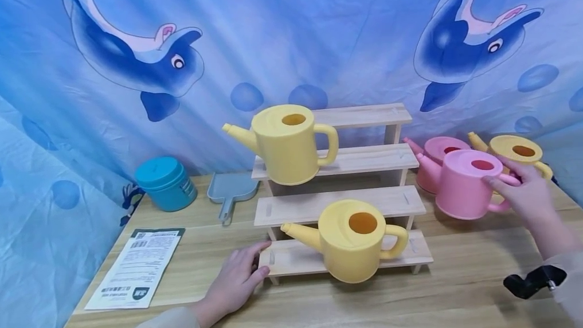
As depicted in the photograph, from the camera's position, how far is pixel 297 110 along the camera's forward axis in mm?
408

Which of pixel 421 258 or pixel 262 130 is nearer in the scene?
pixel 262 130

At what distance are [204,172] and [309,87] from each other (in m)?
0.404

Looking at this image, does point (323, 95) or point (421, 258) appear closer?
point (421, 258)

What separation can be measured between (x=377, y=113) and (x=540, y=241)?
333 mm

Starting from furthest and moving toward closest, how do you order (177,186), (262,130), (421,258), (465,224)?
(177,186), (465,224), (421,258), (262,130)

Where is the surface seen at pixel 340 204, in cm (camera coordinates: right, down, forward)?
(7.3, 6.7, 39.2)

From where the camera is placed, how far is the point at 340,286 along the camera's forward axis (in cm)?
47.4

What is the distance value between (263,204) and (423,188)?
0.375 metres

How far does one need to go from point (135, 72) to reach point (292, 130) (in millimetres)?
354

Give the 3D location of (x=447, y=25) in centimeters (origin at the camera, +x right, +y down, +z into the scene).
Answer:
(27.8, -27.5, 43.8)

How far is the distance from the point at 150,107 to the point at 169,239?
12.36 inches

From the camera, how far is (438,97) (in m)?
0.555

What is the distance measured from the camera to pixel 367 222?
37.0 cm

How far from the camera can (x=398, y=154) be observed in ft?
1.546

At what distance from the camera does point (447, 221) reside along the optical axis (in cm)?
52.6

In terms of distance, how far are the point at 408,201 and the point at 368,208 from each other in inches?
4.83

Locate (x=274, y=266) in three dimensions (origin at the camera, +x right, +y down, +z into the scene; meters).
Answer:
(-0.027, 0.195, 0.469)

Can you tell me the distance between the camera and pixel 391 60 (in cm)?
48.5

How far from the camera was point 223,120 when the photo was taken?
622 mm

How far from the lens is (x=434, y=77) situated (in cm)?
52.0

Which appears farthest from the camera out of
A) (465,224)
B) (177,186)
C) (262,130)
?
(177,186)

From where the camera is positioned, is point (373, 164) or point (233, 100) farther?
point (233, 100)
